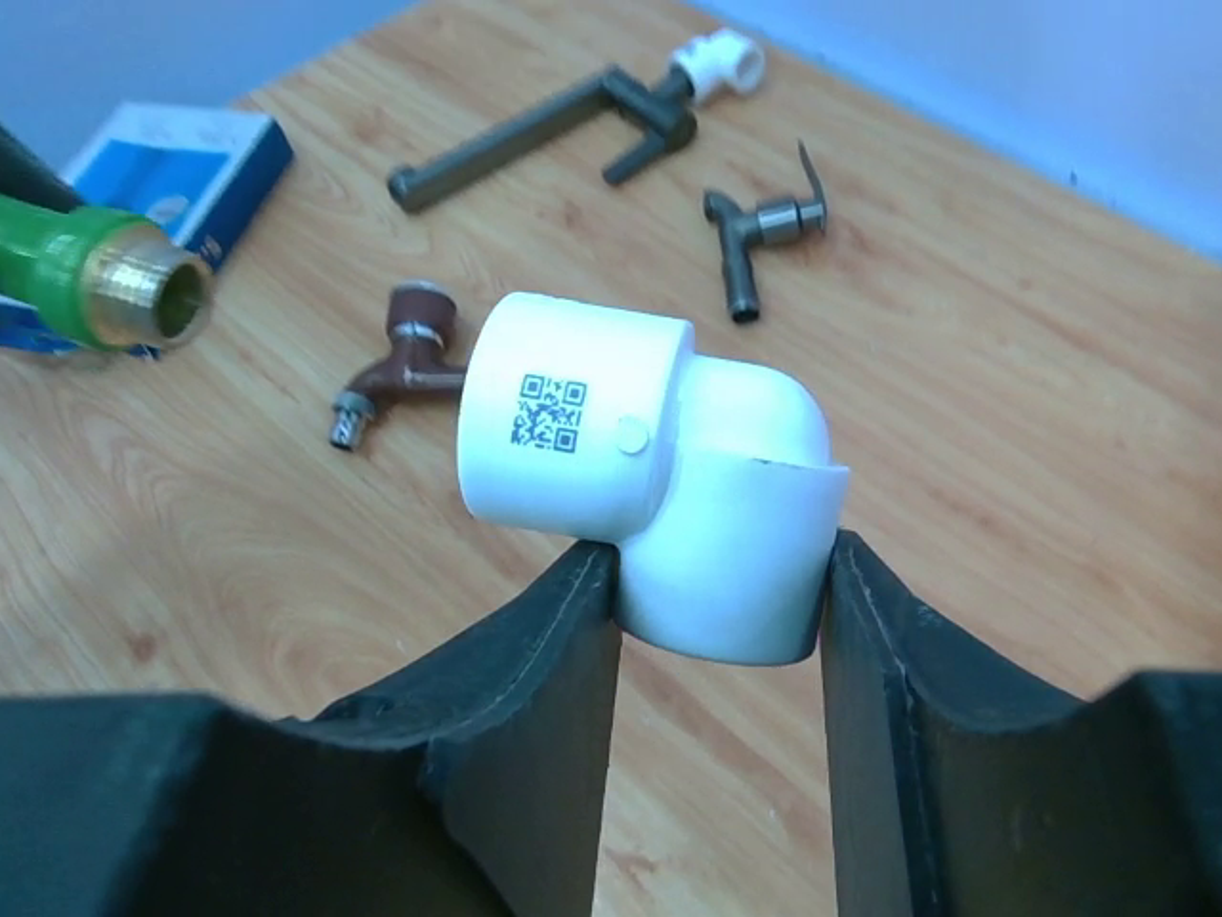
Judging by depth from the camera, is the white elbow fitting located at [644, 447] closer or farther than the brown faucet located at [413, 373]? closer
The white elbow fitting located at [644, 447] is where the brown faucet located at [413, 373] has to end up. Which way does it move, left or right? right
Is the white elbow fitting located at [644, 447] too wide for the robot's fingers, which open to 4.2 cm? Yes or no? Yes.
